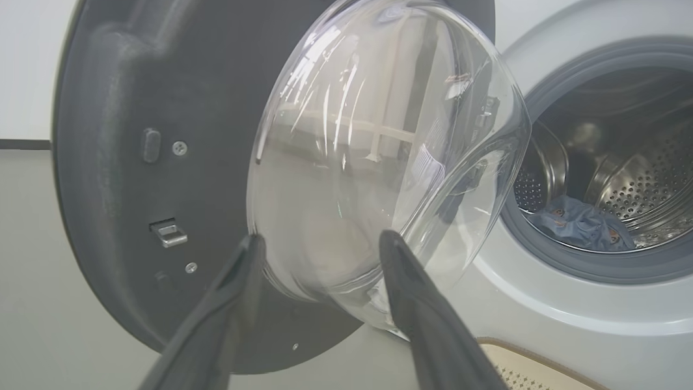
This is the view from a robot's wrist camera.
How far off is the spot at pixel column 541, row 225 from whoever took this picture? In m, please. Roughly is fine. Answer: Around 0.56 meters.
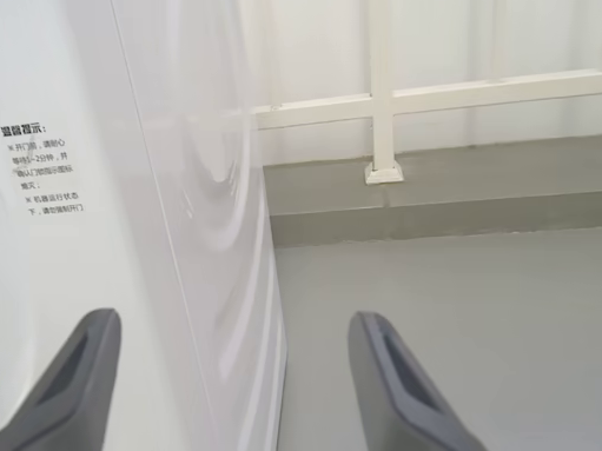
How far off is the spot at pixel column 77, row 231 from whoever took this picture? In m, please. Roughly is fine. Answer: Around 0.27 meters.
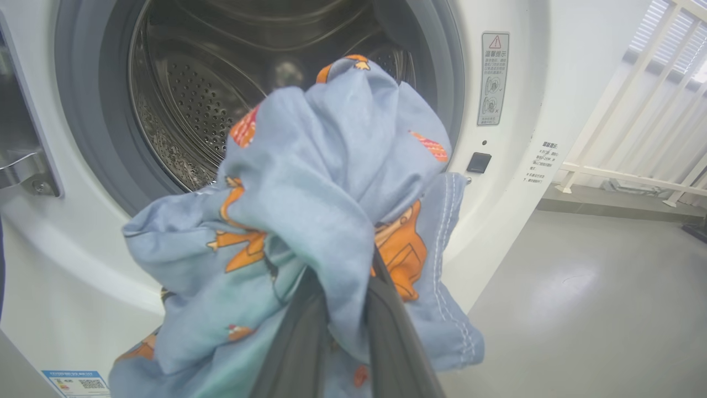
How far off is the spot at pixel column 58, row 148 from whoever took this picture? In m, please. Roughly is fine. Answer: Around 0.19 meters.
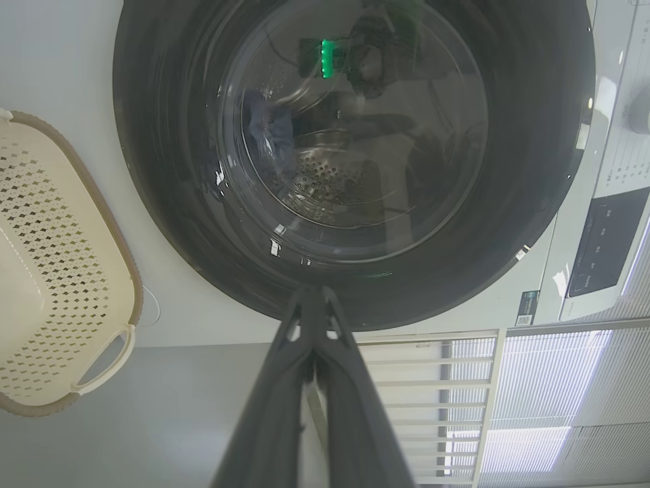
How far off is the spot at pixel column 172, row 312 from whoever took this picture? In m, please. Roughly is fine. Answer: Around 0.52 meters.
